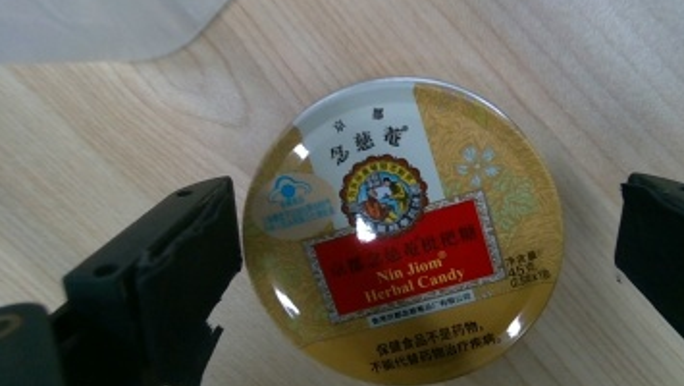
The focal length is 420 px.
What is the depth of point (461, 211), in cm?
8.9
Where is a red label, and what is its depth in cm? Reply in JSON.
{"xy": [382, 271], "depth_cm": 9.3}
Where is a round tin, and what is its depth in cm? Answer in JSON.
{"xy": [403, 226], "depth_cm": 9.1}
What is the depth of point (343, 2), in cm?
10.3
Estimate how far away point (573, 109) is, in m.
0.106
